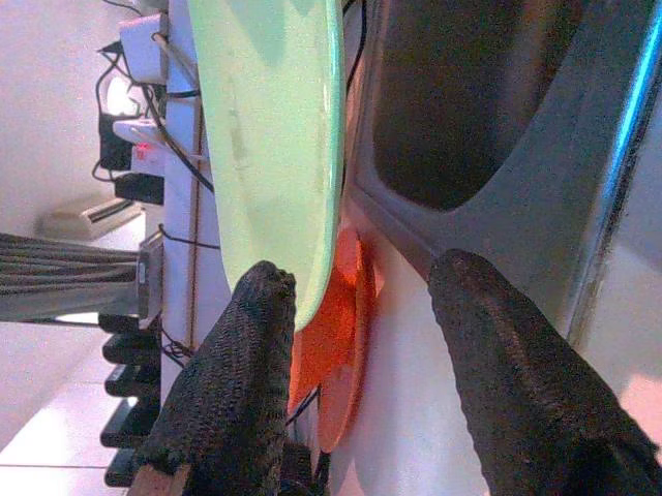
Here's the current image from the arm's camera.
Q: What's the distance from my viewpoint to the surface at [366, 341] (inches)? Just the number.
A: 13.8
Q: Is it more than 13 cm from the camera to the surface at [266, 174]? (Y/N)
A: Y.
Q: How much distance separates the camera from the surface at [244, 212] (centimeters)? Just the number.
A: 27.3
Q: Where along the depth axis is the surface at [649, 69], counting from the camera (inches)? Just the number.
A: 4.1
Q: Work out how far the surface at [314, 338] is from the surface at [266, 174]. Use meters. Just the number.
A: 0.166
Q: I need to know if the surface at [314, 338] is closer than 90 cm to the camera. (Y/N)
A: Y.
